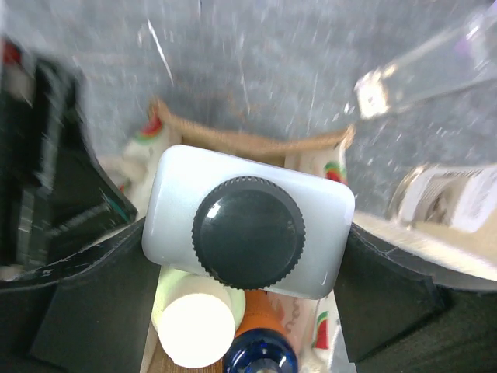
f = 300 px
Query: I need to know which of the cream-capped round bottle at 198,330 and the white boxy dark-capped bottle at 247,221 is farther from the camera.
Result: the cream-capped round bottle
Query: From this photo, how wide is the white boxy dark-capped bottle at 247,221?
Result: 4.4 cm
Query: What's the distance from my viewpoint to the orange blue-topped bottle at 260,357?
Result: 20.7 cm
Query: how long is the white boxy dark-capped bottle at 247,221
Result: 7.4 cm
